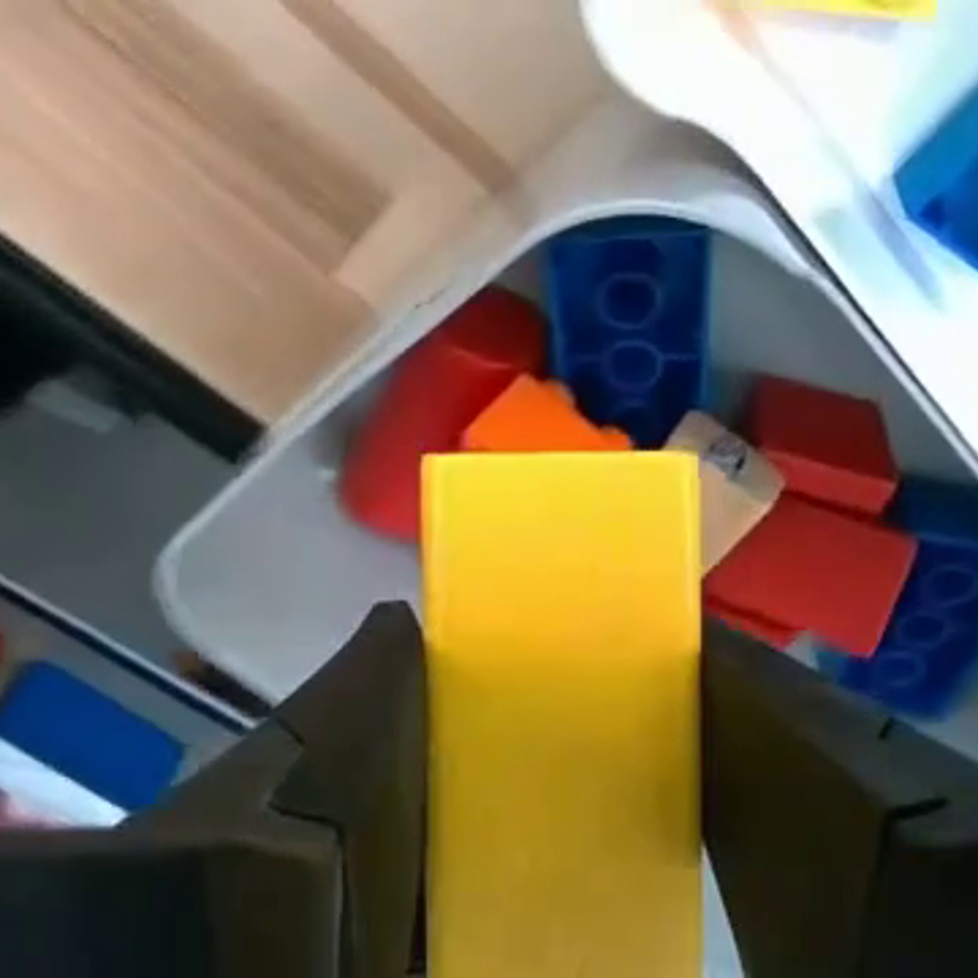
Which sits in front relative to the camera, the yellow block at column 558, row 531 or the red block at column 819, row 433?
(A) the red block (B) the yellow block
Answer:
B
